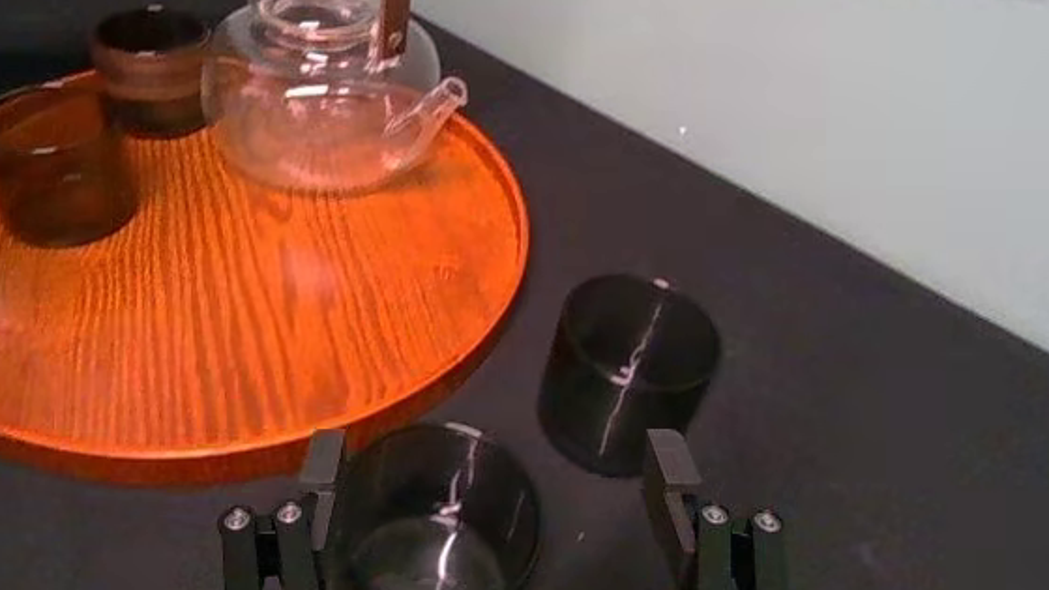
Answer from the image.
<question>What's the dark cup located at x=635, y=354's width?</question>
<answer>5.9 centimetres</answer>
